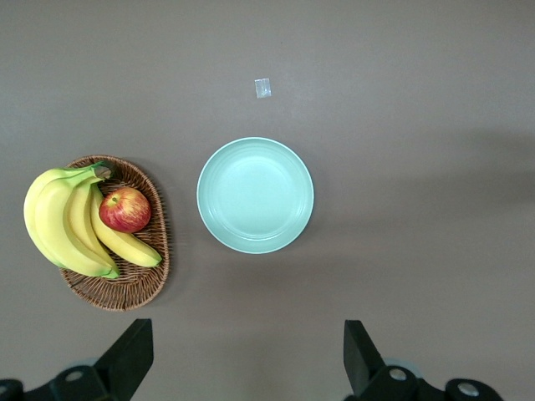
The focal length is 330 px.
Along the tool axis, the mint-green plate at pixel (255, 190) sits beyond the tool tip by 40.6 cm.
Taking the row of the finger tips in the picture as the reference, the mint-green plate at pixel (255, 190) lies above it.
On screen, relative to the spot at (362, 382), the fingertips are higher.
